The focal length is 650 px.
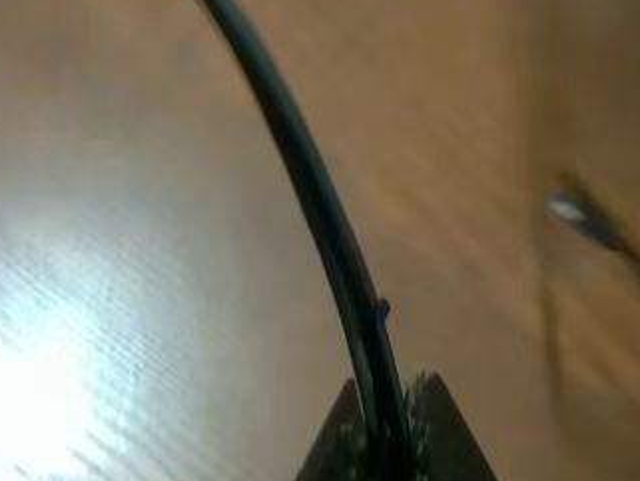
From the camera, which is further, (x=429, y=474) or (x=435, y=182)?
(x=435, y=182)

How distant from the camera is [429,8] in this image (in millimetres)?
316

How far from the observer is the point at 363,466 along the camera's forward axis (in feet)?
0.22

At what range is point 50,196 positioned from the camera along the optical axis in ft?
1.04

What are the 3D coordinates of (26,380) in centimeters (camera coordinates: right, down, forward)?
(-13.8, 6.6, 32.4)

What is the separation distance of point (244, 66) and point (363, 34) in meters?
0.06

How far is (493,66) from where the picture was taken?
0.32 meters

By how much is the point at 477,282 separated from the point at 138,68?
197 millimetres

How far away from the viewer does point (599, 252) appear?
330 mm

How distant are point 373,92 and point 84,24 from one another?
0.462 ft

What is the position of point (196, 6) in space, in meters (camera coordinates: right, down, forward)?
(-0.059, -0.113, 0.312)

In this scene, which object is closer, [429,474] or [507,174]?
[429,474]

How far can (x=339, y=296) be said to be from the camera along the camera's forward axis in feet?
1.07

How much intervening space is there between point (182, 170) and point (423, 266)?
128 mm

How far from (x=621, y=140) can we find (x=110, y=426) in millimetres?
295

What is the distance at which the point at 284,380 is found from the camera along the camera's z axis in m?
0.33

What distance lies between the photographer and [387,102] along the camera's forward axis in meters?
0.32

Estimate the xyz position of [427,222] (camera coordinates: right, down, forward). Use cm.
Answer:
(5.5, -0.9, 32.5)

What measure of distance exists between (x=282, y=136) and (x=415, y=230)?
81 millimetres

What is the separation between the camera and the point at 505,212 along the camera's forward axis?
32.6 cm
